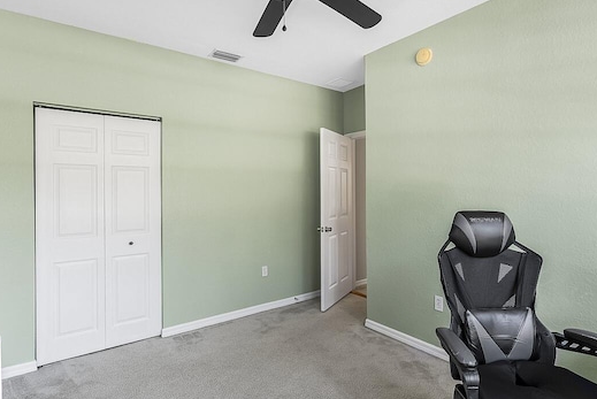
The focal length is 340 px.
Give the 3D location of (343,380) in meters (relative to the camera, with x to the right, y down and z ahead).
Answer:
(0.32, 1.28, 2.46)

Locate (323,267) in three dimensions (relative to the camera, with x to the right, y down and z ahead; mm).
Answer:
(286, 746, 3791)

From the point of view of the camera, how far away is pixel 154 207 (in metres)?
3.23

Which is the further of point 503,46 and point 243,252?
point 243,252

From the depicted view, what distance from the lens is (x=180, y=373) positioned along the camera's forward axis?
8.63ft

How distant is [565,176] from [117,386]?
128 inches

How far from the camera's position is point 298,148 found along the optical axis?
4.16m

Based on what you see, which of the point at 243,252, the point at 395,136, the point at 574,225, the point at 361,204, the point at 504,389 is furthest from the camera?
the point at 361,204

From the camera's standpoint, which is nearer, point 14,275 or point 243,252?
point 14,275

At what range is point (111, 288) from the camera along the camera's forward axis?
3070mm

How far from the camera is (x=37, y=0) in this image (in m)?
2.47

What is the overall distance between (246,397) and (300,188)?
7.92 ft

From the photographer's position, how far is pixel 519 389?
4.53ft

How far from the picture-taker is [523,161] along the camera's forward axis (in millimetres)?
2219

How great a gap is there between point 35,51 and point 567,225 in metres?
3.96

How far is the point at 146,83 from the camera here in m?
3.16

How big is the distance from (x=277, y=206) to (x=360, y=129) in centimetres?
144

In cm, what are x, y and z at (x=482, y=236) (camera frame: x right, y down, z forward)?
(94, 19, 170)

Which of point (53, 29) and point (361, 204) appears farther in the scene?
point (361, 204)

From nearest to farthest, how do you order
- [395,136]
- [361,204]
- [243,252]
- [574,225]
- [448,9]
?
[574,225] → [448,9] → [395,136] → [243,252] → [361,204]

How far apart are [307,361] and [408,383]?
0.78 meters

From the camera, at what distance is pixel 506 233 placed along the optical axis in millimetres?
1722

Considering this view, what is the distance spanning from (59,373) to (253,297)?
5.75ft
